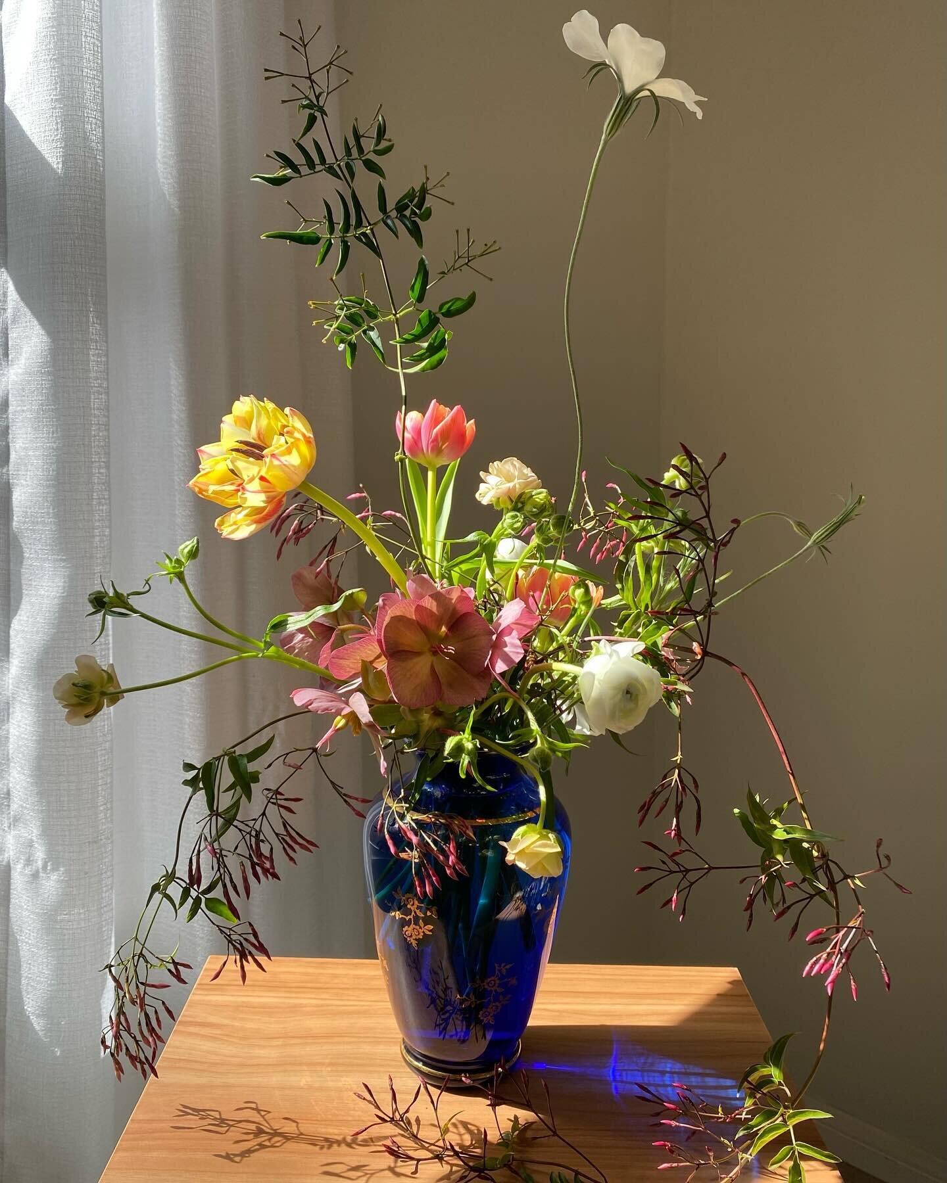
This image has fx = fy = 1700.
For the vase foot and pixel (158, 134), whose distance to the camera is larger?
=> Between the vase foot and pixel (158, 134), the more distant from the lens is pixel (158, 134).
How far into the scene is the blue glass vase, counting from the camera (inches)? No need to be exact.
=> The range from the camera to the blue glass vase is 44 in.
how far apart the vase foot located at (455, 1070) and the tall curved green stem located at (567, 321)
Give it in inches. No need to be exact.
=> The tall curved green stem located at (567, 321) lies at a distance from the vase foot located at (455, 1070) of about 20 in.
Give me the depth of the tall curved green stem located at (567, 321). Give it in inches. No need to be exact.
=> Judging by eye, the tall curved green stem located at (567, 321) is 44 in from the camera.
